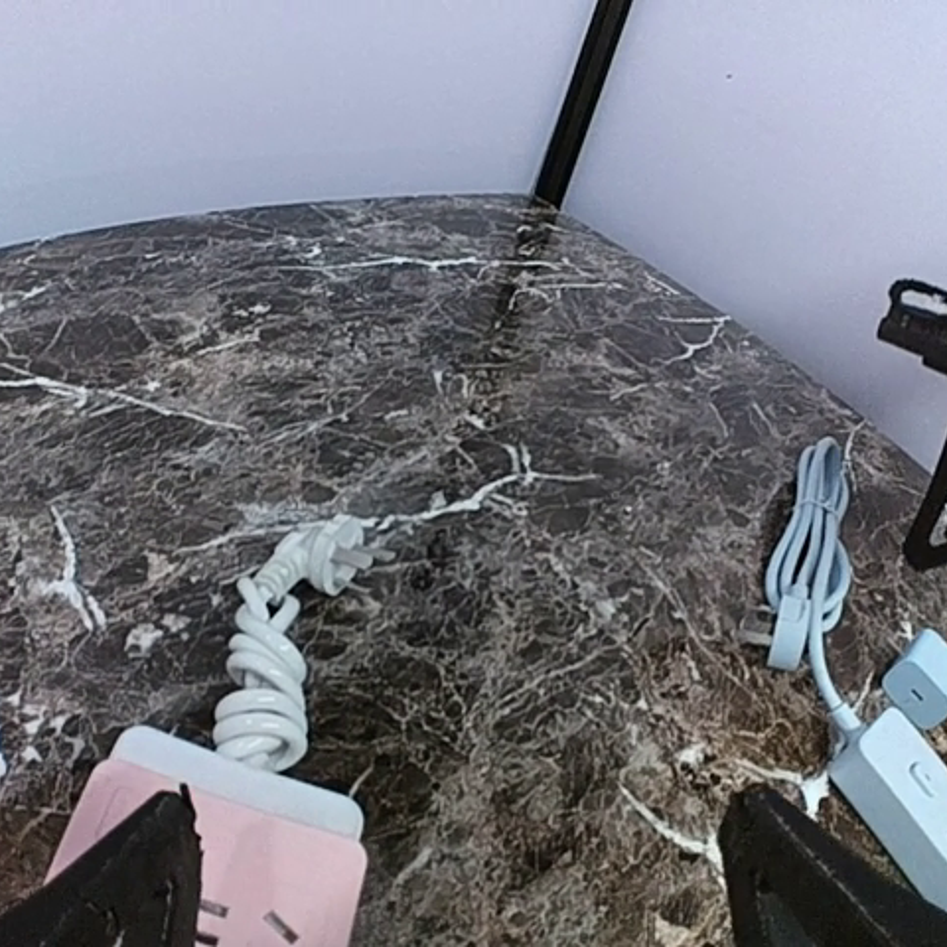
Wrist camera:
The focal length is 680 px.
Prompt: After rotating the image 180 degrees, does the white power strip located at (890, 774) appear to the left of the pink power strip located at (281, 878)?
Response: yes

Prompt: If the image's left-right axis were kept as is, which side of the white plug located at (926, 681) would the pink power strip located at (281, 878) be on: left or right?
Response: left

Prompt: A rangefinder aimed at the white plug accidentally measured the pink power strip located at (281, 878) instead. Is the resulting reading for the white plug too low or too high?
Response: too low

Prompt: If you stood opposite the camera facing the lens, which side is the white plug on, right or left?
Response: left

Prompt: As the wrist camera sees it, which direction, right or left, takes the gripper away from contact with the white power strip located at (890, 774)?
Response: left

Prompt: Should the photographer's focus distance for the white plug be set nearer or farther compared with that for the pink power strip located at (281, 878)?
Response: farther

